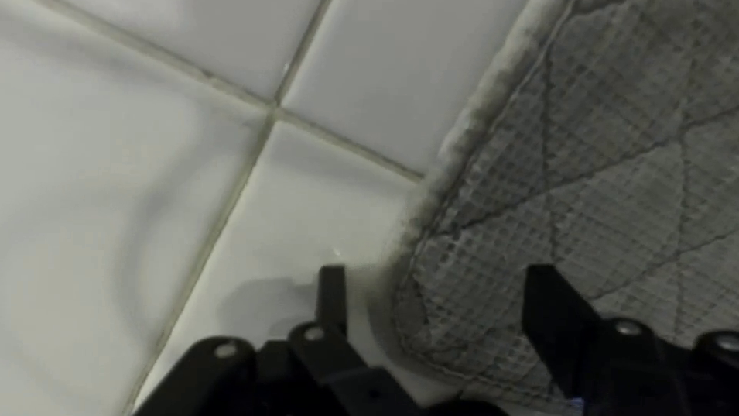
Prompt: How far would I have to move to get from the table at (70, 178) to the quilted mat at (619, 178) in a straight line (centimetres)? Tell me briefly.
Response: I'd say 15.3 cm.

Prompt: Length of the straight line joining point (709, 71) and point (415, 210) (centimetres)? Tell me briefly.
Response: roughly 9.5 cm

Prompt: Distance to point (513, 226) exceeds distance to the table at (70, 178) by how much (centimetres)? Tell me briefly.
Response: 4.2 cm farther.

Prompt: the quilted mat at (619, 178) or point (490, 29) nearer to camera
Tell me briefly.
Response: The nearer one is point (490, 29).

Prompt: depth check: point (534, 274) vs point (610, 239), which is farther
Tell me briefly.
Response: My answer is point (610, 239).

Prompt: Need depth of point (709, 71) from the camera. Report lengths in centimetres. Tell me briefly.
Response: 17.2 cm, roughly.

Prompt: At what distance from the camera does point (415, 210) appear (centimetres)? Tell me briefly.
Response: Around 16.2 cm.

